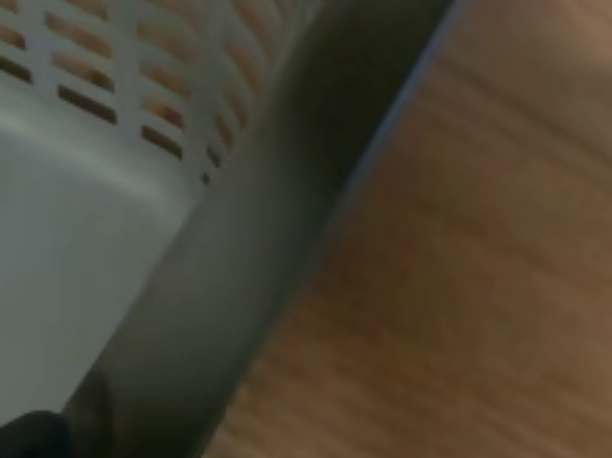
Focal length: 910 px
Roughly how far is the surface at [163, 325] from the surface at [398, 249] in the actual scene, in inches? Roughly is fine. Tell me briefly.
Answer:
Roughly 12 in in a straight line.
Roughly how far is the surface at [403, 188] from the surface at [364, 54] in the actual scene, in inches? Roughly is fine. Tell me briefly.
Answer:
Roughly 12 in in a straight line.
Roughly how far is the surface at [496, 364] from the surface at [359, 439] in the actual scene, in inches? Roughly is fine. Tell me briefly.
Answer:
Roughly 3 in in a straight line.
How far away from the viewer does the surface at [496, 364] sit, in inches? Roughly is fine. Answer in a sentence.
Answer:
I'd say 16 in.
